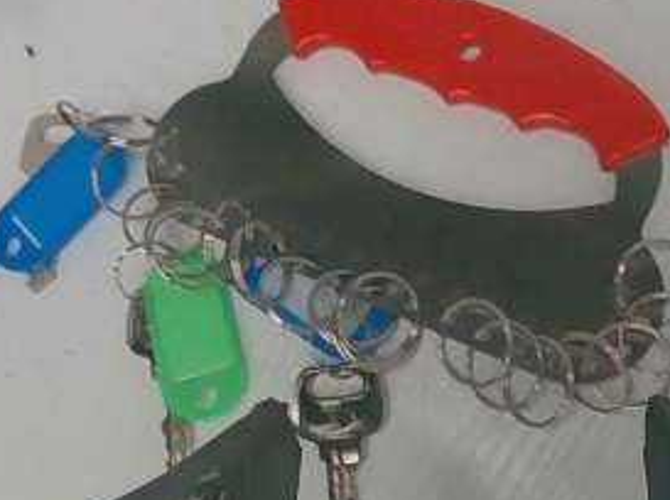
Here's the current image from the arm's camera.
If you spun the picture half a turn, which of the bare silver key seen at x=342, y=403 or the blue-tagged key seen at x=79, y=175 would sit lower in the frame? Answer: the blue-tagged key
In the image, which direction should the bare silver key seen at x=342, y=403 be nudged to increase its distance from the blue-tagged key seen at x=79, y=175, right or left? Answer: right
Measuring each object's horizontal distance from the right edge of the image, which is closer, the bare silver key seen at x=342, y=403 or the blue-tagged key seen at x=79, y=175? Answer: the bare silver key
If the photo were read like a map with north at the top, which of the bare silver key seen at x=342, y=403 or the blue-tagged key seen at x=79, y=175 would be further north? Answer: the blue-tagged key
